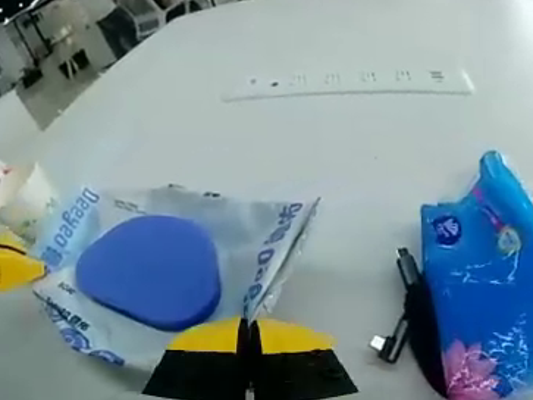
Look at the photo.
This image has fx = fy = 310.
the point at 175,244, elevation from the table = 1.6 inches
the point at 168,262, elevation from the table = 1.6 inches
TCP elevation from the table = 1.8 inches
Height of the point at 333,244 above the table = 0.0 inches
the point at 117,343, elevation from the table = 1.4 inches
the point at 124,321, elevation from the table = 1.4 inches
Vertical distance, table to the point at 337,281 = 0.0 inches
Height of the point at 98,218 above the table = 1.6 inches
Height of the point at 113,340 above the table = 1.4 inches
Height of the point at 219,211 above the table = 1.6 inches
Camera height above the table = 6.9 inches
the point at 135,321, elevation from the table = 1.4 inches
